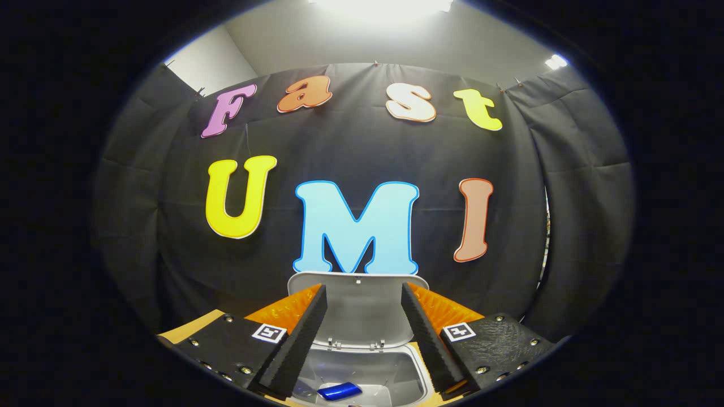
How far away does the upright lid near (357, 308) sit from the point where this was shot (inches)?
Approximately 8.3 inches.
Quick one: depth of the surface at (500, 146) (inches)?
Maybe 19.7 inches.
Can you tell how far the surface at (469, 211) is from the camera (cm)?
Maybe 47.9 centimeters.
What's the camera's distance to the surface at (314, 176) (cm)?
Approximately 47.5 centimeters.
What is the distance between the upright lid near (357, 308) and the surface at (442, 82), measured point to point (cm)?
~91.4 centimeters
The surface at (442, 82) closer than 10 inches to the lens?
No
